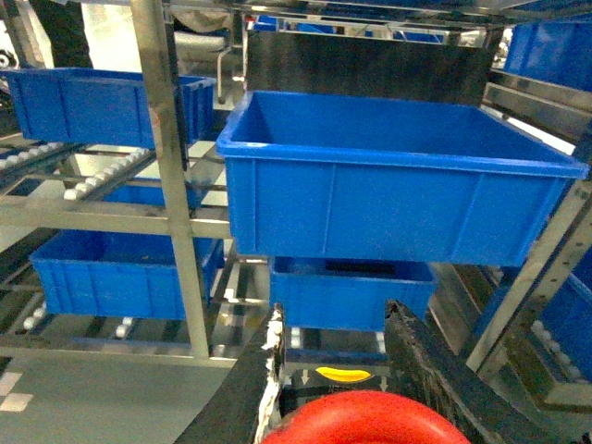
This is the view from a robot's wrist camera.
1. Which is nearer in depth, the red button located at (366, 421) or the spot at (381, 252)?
the red button located at (366, 421)
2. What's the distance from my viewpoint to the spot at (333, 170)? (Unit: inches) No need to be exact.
approx. 17in
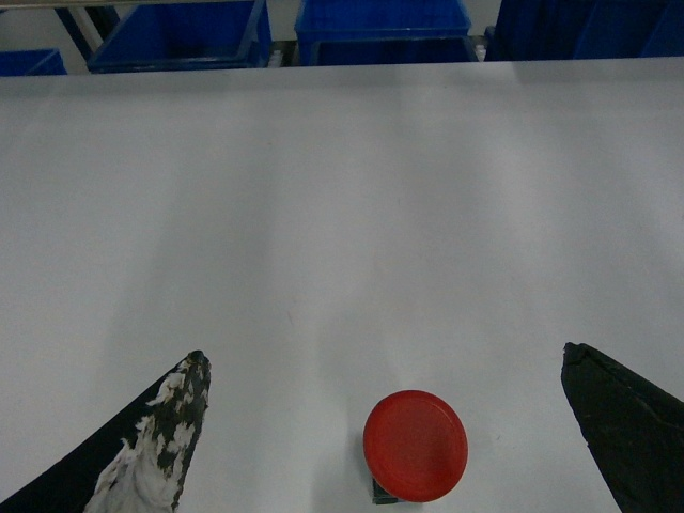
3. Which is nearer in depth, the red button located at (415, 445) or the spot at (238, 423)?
the red button located at (415, 445)
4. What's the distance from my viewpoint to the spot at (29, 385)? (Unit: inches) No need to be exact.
approx. 10in
